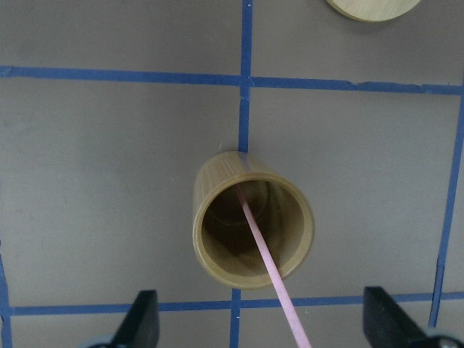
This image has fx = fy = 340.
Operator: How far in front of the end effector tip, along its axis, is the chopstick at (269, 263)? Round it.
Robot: 7 centimetres
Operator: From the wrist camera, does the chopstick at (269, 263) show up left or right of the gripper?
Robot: right
